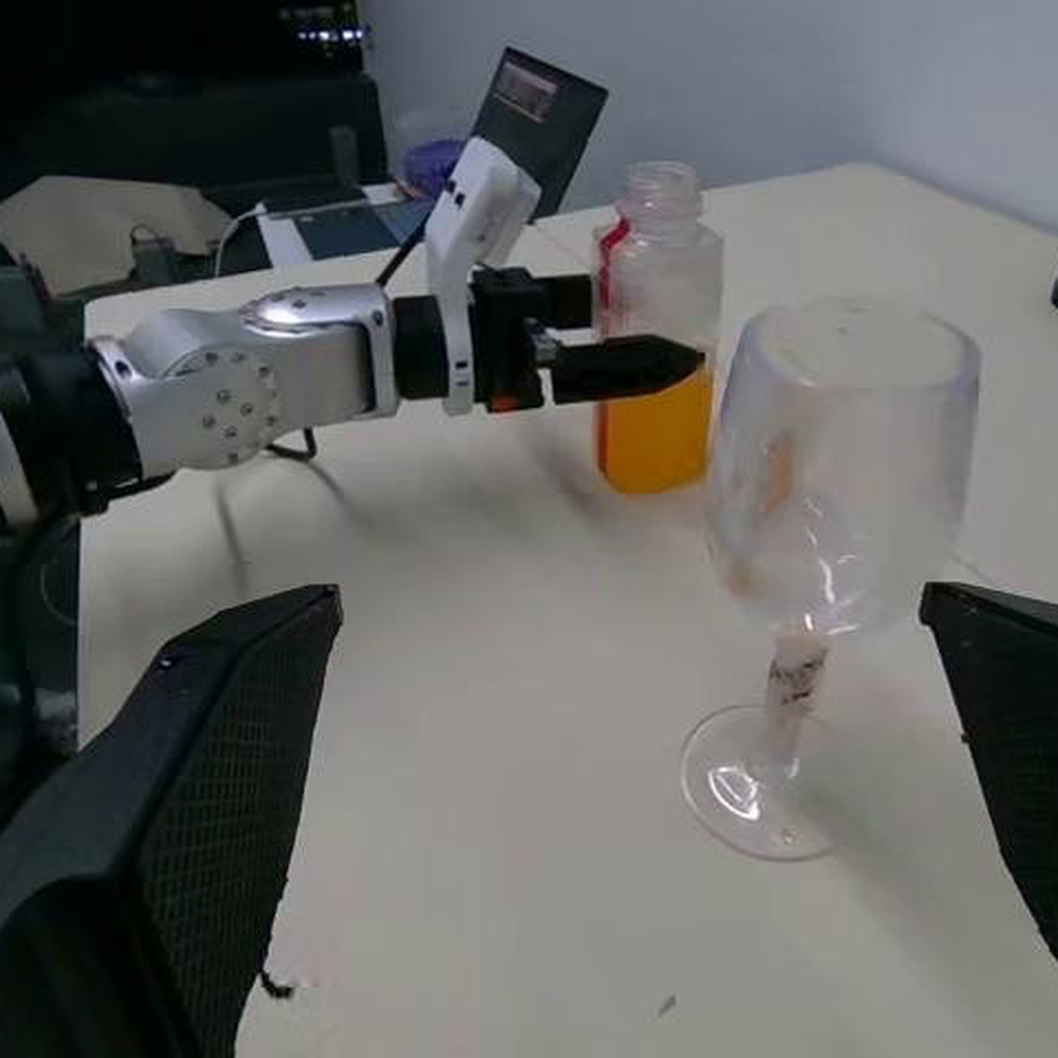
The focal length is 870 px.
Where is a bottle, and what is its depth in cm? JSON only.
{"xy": [655, 258], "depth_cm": 37.8}
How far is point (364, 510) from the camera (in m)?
0.452
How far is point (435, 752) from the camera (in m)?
0.331
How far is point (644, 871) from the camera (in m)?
0.291
